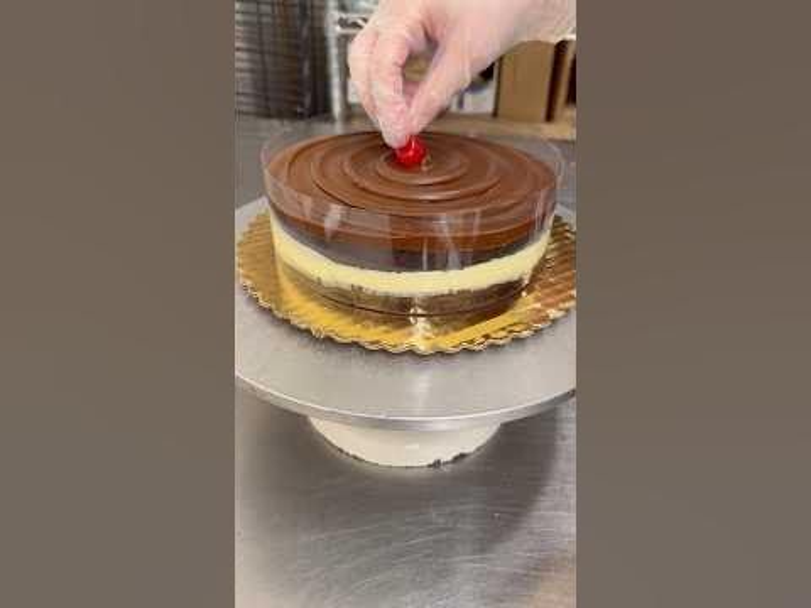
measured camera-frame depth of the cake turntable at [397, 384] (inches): 35.9
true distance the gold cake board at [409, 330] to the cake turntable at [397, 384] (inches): 2.5
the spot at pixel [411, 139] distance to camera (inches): 39.4
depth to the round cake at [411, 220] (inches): 36.6
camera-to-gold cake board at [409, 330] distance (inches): 37.8
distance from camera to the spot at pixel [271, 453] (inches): 42.5
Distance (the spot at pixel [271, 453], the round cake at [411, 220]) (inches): 10.6
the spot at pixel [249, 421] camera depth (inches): 43.9
